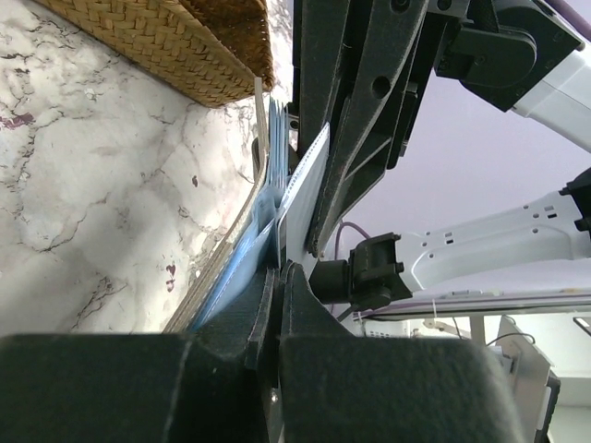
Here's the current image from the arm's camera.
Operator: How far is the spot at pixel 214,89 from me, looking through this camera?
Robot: Approx. 11.1 in.
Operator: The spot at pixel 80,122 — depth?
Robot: Approx. 7.8 in.
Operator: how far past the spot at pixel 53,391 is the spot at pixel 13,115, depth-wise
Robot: Approx. 5.3 in.
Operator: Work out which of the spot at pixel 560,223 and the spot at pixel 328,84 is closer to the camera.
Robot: The spot at pixel 328,84.
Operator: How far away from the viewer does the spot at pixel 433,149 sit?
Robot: Approx. 27.5 in.
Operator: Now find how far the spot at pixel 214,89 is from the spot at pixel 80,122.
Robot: Approx. 4.4 in.
